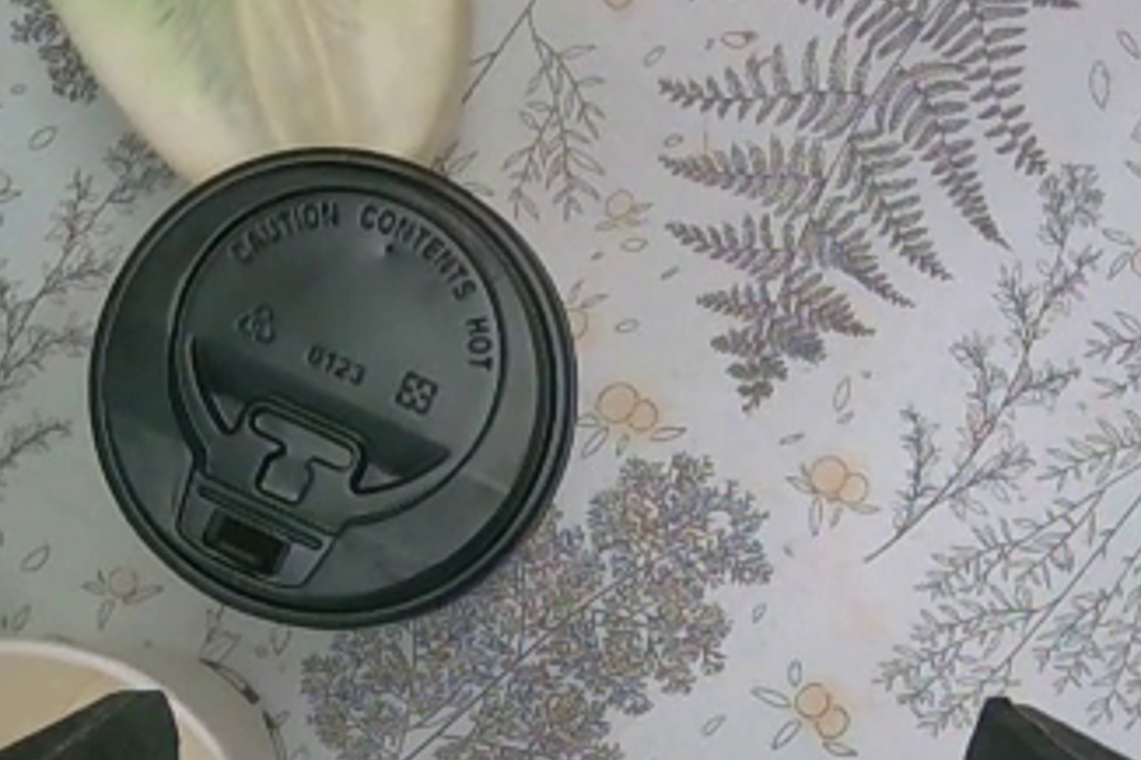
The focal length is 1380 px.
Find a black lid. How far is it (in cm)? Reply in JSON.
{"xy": [337, 344], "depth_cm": 24.8}
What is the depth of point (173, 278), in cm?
24.6
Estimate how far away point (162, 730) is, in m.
0.150
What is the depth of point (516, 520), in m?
0.256
